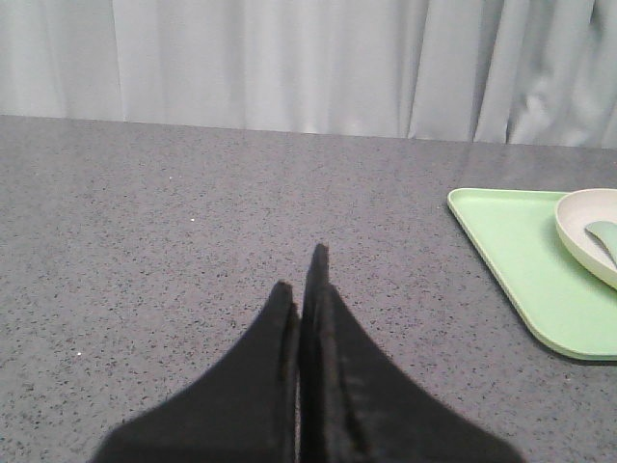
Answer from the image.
<question>What's the distance to the spot at pixel (352, 229) from the camera position in cm?</question>
<answer>49.9 centimeters.</answer>
<question>From the camera, how far is the spot at pixel (316, 284) in cm?</question>
<answer>Looks like 12.0 centimeters.</answer>
<question>i need the depth for the spot at pixel (365, 80)
(in cm)</question>
<answer>Close to 70.9 centimeters.</answer>
<question>Estimate depth: the spot at pixel (564, 416). (in cm)</question>
<answer>Approximately 31.5 centimeters.</answer>
<question>Report the depth value at the spot at pixel (55, 68). (in cm)</question>
<answer>About 67.4 centimeters from the camera.</answer>
